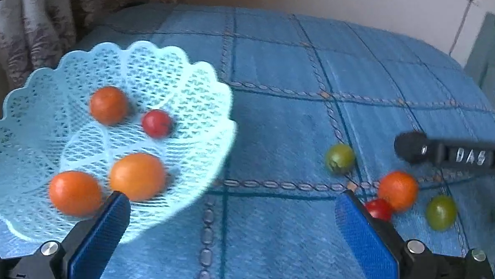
Query: Find the true width of the glossy red tomato at (157, 124). Use mm. Answer in a sentence.
Result: The true width of the glossy red tomato at (157, 124) is 28 millimeters.
Query: Depth reading at the glossy red tomato at (157, 124) (mm)? Answer in a sentence.
Result: Relative to the camera, the glossy red tomato at (157, 124) sits at a depth of 221 millimeters.
Query: Based on this photo, what's the distance between the lacy plastic basket at (46, 133) and the glossy red tomato at (157, 124) (mm)? Answer in a sentence.
Result: A string stretched from the lacy plastic basket at (46, 133) to the glossy red tomato at (157, 124) would measure 119 millimeters.
